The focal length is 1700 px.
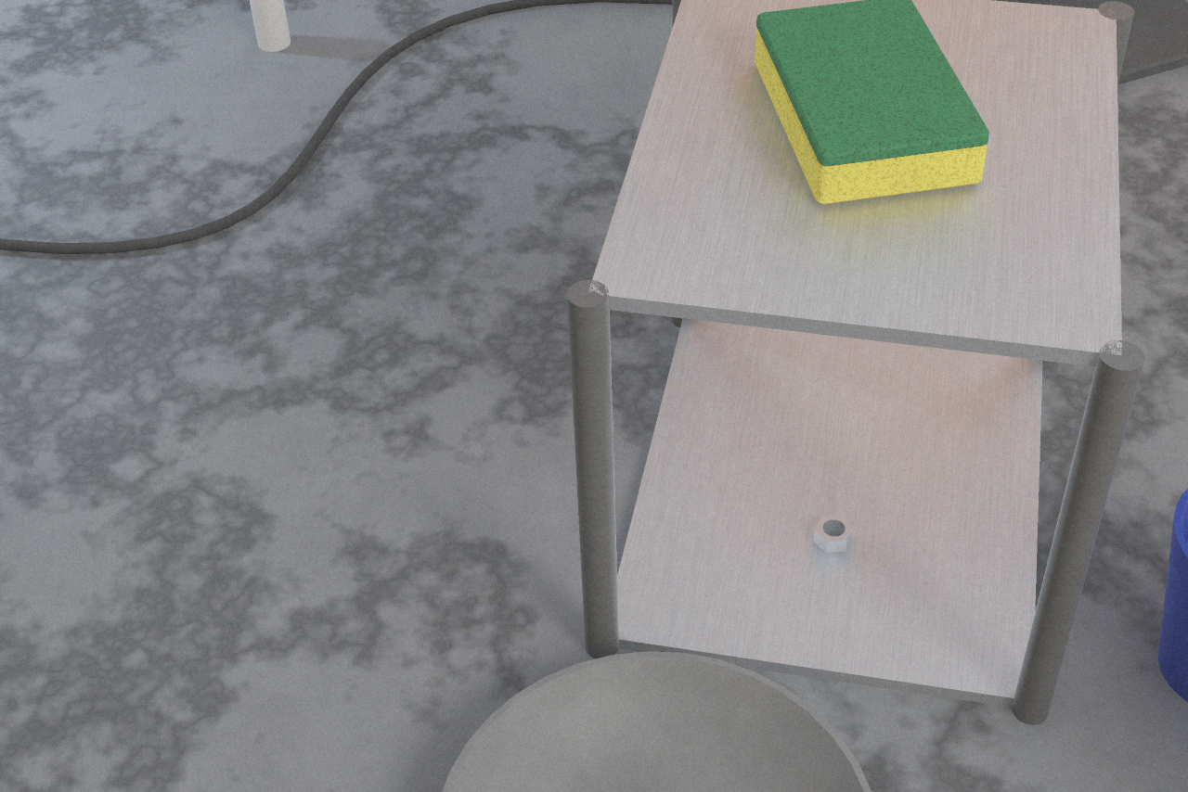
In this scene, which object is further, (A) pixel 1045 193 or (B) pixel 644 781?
(B) pixel 644 781

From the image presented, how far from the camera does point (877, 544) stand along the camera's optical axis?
2.649ft

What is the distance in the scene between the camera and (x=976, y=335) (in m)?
0.607

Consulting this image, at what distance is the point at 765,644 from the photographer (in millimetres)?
768

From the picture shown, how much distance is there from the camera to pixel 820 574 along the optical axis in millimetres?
796

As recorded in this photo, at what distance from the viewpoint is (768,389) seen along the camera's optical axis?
88.5 centimetres

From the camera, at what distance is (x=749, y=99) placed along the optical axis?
2.343 ft

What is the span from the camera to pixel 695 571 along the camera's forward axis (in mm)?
799

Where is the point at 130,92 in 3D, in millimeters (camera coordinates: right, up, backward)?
(-302, 198, -1108)

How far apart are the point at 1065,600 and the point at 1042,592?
10mm

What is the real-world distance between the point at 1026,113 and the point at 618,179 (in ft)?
1.196

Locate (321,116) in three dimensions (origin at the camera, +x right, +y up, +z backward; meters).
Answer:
(-0.173, 0.178, -1.083)

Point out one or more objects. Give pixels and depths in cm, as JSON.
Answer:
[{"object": "nut", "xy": [832, 526], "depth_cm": 81.2}]

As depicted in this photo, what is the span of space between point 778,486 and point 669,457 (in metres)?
0.057

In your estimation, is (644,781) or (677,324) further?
(677,324)

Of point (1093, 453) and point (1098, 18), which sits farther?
point (1098, 18)

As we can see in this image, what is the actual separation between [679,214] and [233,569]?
301mm

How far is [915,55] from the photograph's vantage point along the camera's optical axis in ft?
2.263
